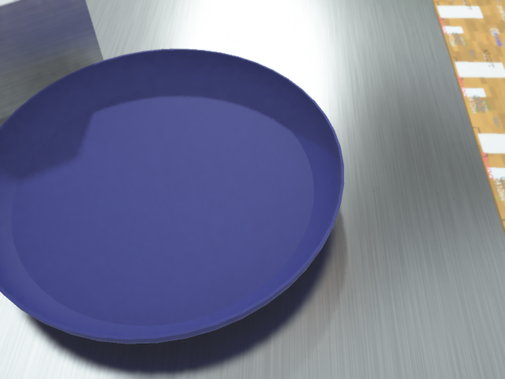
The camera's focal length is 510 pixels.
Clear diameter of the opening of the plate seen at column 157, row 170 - 17.4 centimetres
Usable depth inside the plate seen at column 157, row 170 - 1.8 centimetres
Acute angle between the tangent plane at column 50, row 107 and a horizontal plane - 55 degrees
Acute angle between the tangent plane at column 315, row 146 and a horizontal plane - 41 degrees
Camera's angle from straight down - 38 degrees
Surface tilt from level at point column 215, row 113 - 0 degrees
